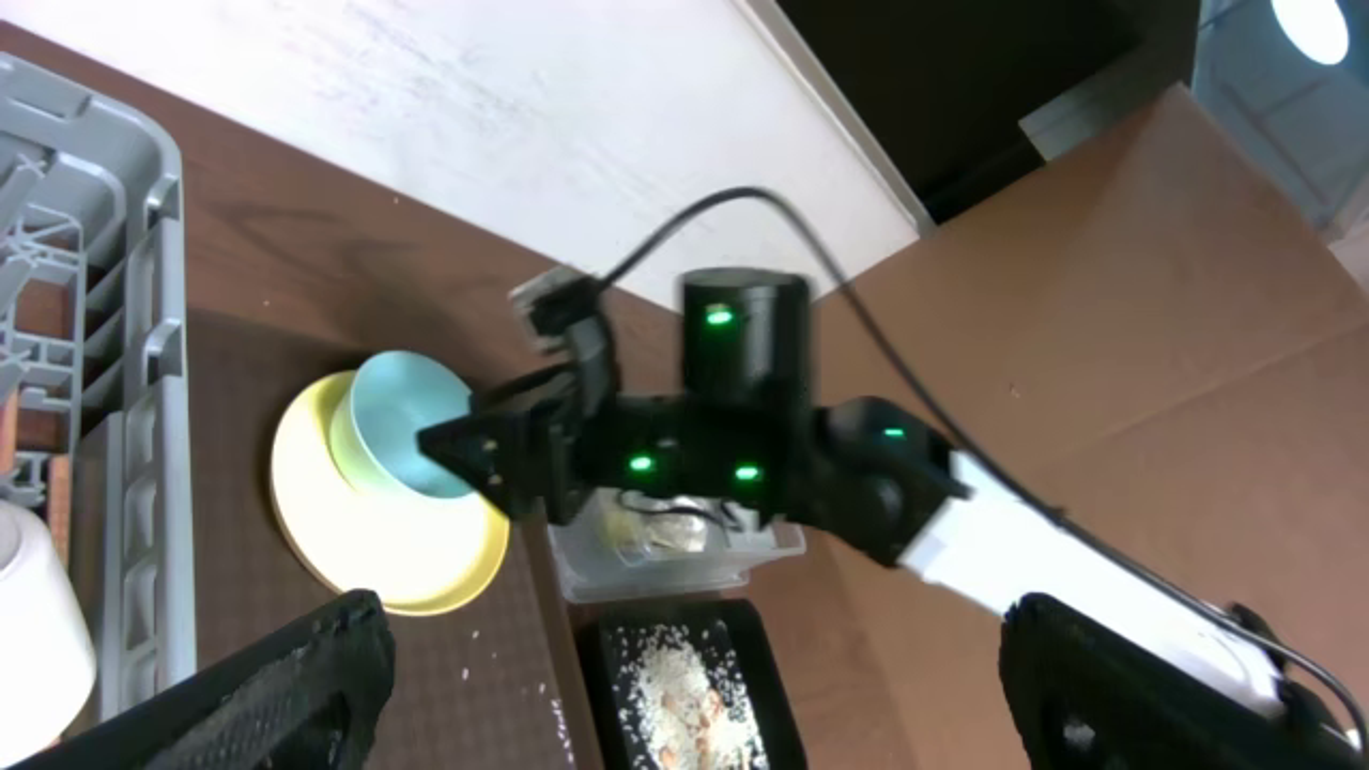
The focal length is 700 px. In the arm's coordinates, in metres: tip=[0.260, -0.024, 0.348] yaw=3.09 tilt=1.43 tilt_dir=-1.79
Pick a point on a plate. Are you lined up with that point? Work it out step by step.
Plate: at (407, 548)
Spot straight below the gripper: below the image
Offset right in the image ~ 0.112 m
Offset up in the image ~ 0.253 m
Image right, in the arm's axes = (cos(yaw), sin(yaw)) = (cos(3.09), sin(3.09)) = (-0.999, 0.052)
Image up, in the arm's axes = (-sin(yaw), cos(yaw)) = (-0.052, -0.999)
Move = offset right * image right + offset up * image up = 0.112 * (-0.999, 0.052) + 0.253 * (-0.052, -0.999) = (-0.125, -0.247) m
Target = tip + move = (0.260, -0.024) + (-0.125, -0.247) = (0.135, -0.271) m
Distance to move = sqrt((-0.125)**2 + (-0.247)**2) = 0.277 m
Lined up (within 0.02 m)? 0.277 >= 0.02, so no
